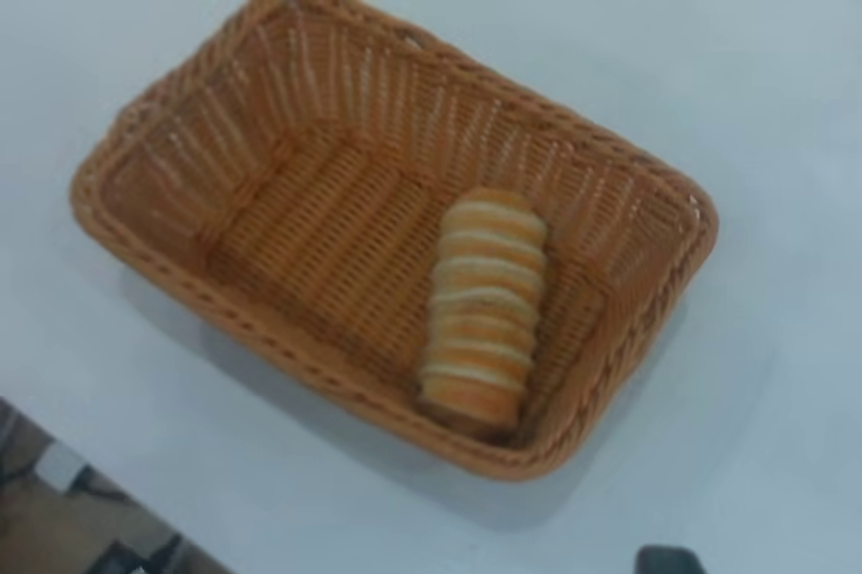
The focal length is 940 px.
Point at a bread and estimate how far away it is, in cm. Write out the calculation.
Pixel: (489, 269)
Opposite edges: (430, 304), (537, 320)
Span in pixels = sqrt((537 - 430)^2 + (320 - 304)^2) = 108 px
Physical span: about 5.8 cm
Depth = focal length * physical span / span in pixels = 940 * 5.8 / 108 = 50.5 cm
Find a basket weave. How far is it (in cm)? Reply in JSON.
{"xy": [280, 178], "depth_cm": 57.9}
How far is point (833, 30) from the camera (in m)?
0.64
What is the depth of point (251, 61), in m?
0.54
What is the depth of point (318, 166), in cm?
58.3
